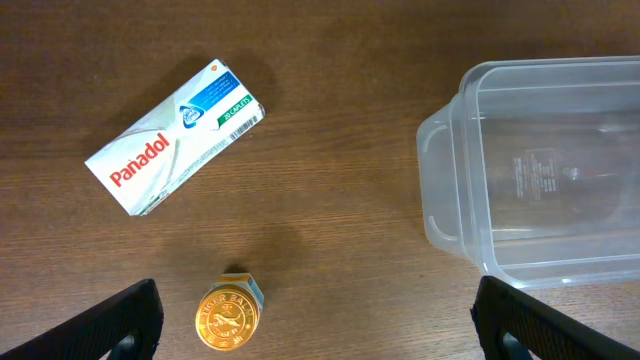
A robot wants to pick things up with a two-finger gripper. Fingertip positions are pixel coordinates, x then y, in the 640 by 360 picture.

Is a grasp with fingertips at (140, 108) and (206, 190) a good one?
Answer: Yes

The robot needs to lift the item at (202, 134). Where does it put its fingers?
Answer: [[153, 105], [215, 174]]

